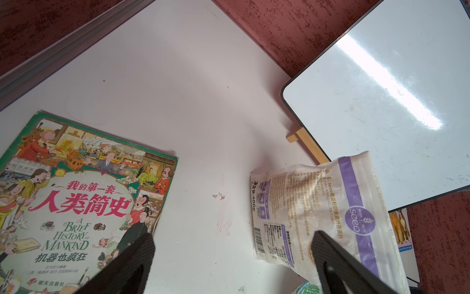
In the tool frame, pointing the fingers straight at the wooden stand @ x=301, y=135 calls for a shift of 0.16 m to the right and 0.07 m down.
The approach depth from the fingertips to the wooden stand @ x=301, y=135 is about 0.30 m.
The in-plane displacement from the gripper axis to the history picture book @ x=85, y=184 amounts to 0.20 m to the left and 0.05 m down.
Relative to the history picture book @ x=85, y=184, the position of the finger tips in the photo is lower.
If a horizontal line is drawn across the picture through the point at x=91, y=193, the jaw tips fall below it.
